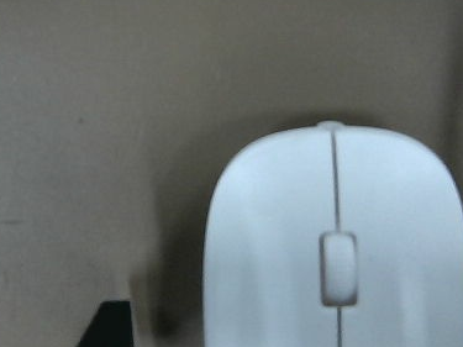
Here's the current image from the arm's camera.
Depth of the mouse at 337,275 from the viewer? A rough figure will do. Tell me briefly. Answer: Depth: 12 centimeters.
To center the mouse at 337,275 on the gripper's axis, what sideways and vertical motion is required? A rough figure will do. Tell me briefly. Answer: Just 0 centimeters right and 3 centimeters up.
